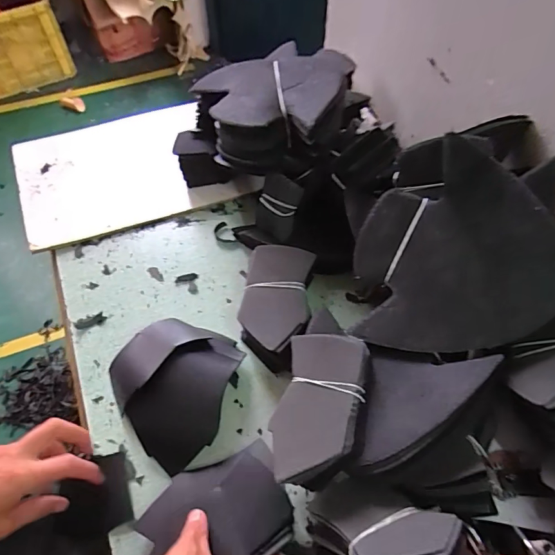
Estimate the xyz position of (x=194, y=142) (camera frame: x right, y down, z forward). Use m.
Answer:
(-0.115, -0.182, 0.613)

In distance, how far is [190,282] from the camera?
0.540 metres

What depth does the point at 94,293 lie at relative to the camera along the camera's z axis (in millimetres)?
528

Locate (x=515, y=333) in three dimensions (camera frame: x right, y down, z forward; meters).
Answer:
(0.214, 0.052, 0.369)

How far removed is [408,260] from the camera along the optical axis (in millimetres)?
419

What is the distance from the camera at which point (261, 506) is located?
36.4cm

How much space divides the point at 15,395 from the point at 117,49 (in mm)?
1535

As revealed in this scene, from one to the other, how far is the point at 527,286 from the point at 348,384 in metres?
0.181

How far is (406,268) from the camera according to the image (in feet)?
1.372

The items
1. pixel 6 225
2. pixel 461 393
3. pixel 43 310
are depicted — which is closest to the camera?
pixel 461 393

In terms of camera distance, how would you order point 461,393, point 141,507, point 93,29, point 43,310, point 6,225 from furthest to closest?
point 93,29 → point 6,225 → point 43,310 → point 141,507 → point 461,393

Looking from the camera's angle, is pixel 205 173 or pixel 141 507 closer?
pixel 141 507

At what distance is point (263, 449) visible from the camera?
41.1 centimetres

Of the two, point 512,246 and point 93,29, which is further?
point 93,29

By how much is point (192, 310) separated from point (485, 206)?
0.340 m

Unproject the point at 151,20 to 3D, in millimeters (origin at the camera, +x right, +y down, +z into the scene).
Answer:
(-494, -994, 1807)

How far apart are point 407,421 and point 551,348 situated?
5.95 inches

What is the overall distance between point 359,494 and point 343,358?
12.8cm

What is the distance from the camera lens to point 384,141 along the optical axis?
47.2 centimetres

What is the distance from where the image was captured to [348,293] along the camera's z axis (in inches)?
21.10

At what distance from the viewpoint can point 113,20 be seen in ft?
5.972

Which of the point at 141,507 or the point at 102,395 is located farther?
the point at 102,395

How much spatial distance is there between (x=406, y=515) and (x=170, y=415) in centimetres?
25.2
